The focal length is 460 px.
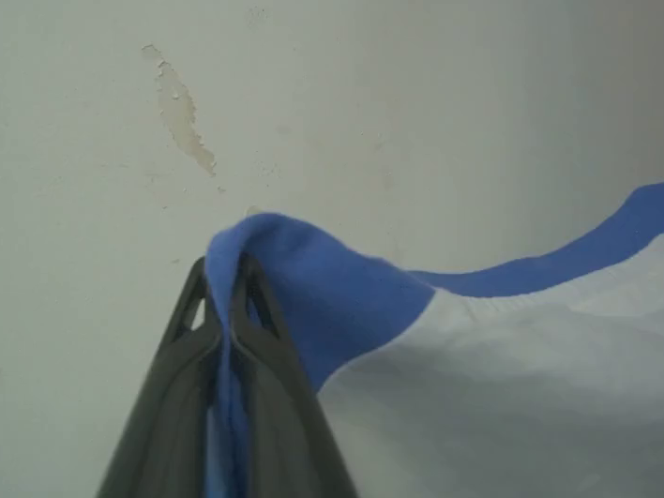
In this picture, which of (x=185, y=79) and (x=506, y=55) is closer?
(x=185, y=79)

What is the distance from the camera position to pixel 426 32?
15.19 inches

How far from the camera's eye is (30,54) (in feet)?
0.876

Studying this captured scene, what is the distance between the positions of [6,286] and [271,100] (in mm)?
222

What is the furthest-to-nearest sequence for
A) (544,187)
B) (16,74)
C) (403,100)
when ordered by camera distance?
(544,187) → (403,100) → (16,74)

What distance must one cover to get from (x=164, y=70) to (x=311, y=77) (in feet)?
0.367

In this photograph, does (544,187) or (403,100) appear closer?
(403,100)

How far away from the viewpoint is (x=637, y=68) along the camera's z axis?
47.7cm

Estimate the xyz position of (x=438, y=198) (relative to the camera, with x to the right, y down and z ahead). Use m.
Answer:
(0.084, -0.041, 0.394)

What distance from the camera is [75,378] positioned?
0.275 m

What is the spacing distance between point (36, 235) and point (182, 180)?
0.103m

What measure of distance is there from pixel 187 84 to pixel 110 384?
0.210m

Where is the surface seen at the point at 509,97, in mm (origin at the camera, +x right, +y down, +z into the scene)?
(151, -131, 419)

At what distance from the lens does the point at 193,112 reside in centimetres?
31.6

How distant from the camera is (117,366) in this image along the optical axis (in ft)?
0.945

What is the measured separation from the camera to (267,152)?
337 millimetres

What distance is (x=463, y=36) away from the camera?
398mm

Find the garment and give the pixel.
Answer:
(581, 363)
